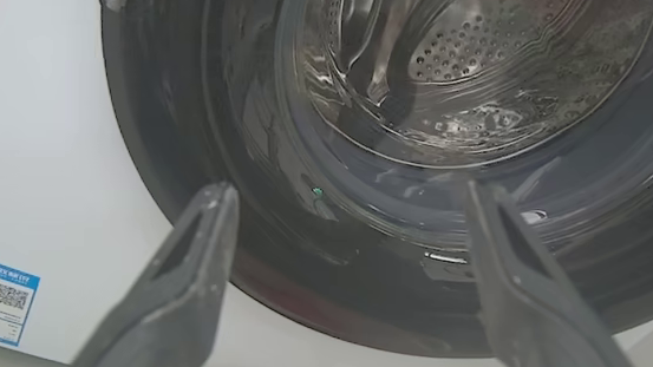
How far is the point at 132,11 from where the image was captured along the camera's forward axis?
34.4 cm

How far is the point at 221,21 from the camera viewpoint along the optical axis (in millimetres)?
359

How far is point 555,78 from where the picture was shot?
0.447 m

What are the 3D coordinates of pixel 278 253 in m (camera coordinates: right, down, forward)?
(-0.036, 0.053, 0.453)

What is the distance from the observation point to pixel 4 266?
515 millimetres

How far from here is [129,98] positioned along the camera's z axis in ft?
1.240

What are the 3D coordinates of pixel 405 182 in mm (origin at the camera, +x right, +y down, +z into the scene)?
(67, -1, 483)

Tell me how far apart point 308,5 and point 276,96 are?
67 mm

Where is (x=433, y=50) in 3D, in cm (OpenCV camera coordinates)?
(8.2, -10.2, 43.4)

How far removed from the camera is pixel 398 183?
1.577 feet

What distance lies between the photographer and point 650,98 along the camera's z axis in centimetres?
41.9

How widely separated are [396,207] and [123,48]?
0.238 meters

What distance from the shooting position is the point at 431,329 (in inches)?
19.35

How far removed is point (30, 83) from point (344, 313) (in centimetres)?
29.0

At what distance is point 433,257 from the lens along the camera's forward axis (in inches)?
18.55

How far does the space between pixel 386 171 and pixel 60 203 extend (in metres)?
0.260

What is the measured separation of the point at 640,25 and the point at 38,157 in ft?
1.489

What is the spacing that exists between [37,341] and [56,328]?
0.098ft
